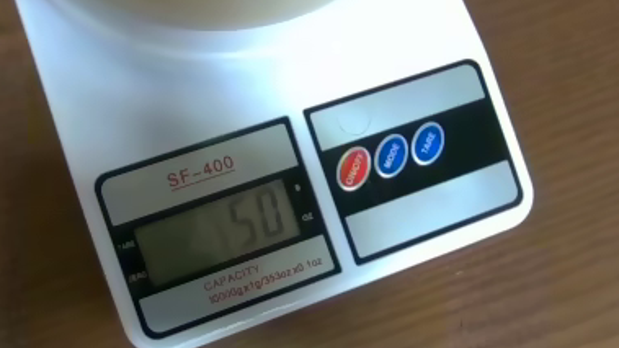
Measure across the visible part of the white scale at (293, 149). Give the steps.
Actual size: about 14.7 cm
Opposite edges: (65, 158), (469, 15)
Apparent size = sqrt((469 - 65)^2 + (158 - 15)^2) = 429 px
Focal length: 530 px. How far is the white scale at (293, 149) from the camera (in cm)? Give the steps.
Depth = focal length * actual size / apparent size = 530 * 14.7 / 429 = 18.2 cm
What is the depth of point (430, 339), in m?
0.19
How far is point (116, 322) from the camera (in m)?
0.18
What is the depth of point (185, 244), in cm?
17.0
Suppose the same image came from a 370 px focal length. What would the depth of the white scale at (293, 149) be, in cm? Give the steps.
Depth = focal length * actual size / apparent size = 370 * 14.7 / 429 = 12.7 cm
